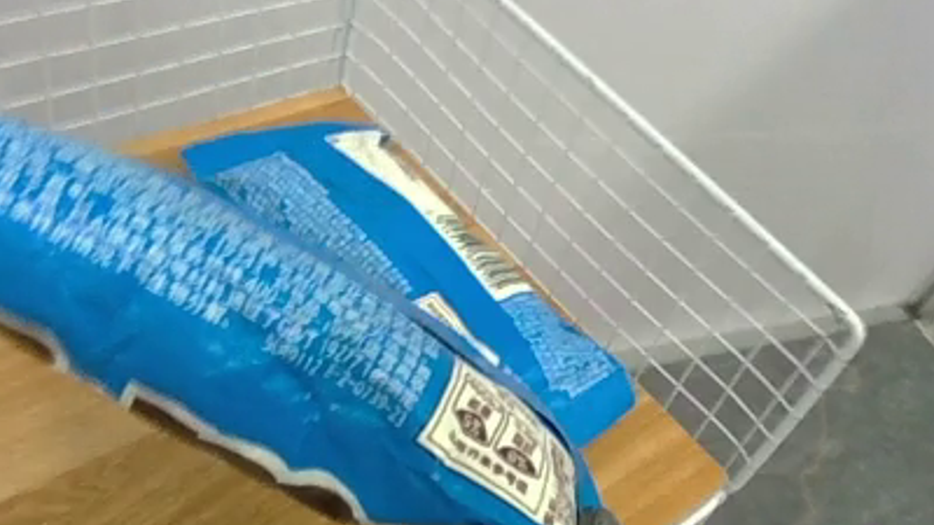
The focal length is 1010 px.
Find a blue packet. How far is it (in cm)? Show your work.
Position in the image: (318, 176)
Opposite edges: (255, 131), (633, 397)
Size in the image = sqrt((633 - 255)^2 + (397 - 131)^2) = 462 px
Physical size: about 13.6 cm
Distance = focal length * physical size / size in the image = 1010 * 13.6 / 462 = 29.7 cm
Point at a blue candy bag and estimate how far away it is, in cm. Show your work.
Position in the image: (187, 304)
Opposite edges: (79, 373), (178, 179)
Size in the image = sqrt((178 - 79)^2 + (373 - 179)^2) = 218 px
Physical size: about 2.2 cm
Distance = focal length * physical size / size in the image = 1010 * 2.2 / 218 = 10.2 cm
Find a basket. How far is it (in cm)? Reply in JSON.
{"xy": [113, 24], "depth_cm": 45.5}
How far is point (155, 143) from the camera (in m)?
0.31
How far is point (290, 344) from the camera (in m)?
0.10
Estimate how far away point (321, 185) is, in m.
0.28
